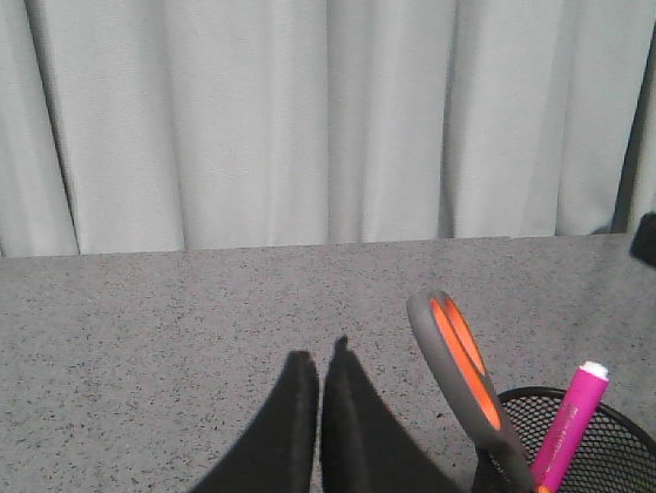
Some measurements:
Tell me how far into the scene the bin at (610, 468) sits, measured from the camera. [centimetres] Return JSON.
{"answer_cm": 30.9}

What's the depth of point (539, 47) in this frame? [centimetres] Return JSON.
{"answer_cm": 59.5}

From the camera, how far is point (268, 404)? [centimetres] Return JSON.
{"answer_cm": 9.0}

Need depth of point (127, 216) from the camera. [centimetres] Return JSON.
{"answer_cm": 58.6}

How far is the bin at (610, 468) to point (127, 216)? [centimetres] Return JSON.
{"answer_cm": 47.0}

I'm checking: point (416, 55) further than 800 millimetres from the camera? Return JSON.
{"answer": false}

